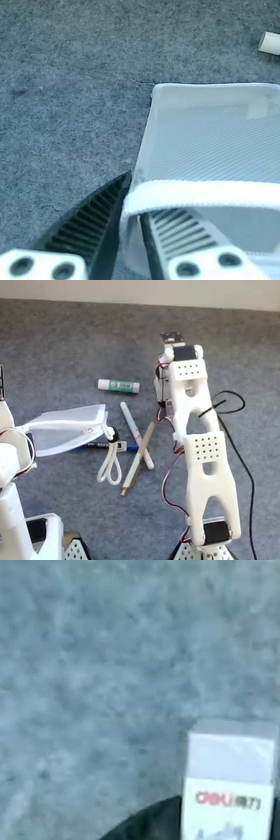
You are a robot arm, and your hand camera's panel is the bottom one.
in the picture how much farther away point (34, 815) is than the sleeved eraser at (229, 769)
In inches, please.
By about 1.4in.
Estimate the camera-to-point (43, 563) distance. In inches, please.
It's about 4.7in away.
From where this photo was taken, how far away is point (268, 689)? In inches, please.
Looks like 4.7in.
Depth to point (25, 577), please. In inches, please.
The camera is 4.8in from point (25, 577).
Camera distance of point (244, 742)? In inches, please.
Its depth is about 4.1in.
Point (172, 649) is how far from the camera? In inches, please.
4.7in, roughly.
